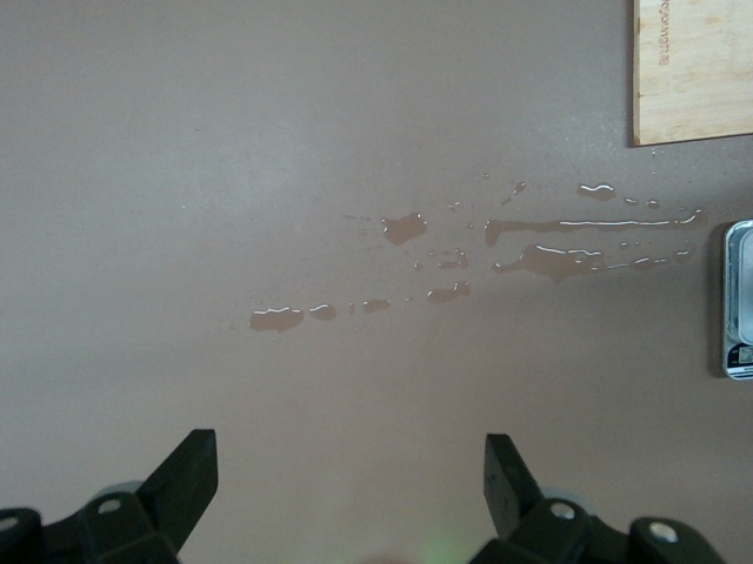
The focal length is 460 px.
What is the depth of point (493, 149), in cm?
55.1
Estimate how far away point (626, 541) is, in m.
0.10
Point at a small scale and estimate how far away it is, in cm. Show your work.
Location: (735, 334)
Endpoints: (737, 222), (737, 378)
Apparent size = 378 - 222 = 156 px
Real size: about 19.9 cm
Depth = focal length * real size / apparent size = 460 * 19.9 / 156 = 58.7 cm
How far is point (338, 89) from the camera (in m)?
0.55
